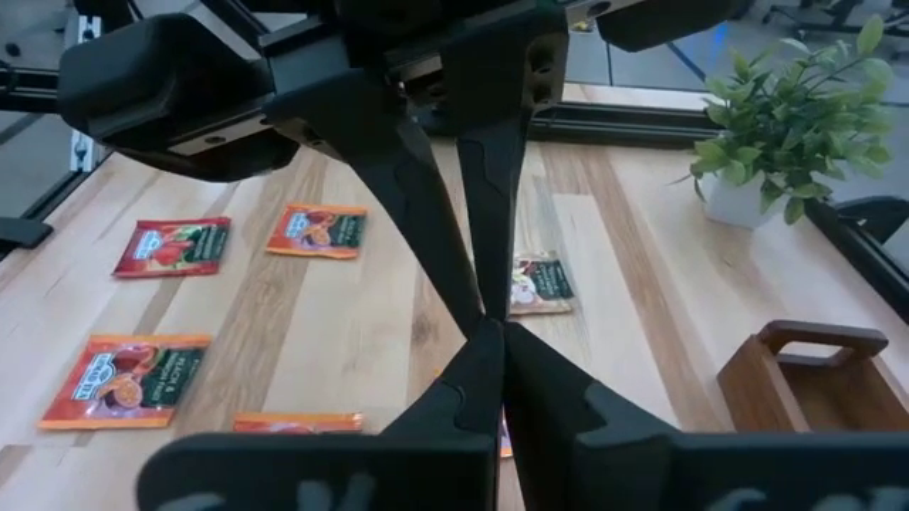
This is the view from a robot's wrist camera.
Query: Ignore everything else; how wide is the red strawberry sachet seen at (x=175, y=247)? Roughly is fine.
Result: 8 centimetres
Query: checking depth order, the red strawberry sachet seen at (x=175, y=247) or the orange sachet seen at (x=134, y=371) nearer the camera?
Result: The orange sachet
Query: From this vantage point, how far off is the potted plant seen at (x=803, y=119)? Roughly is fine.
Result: 36 centimetres
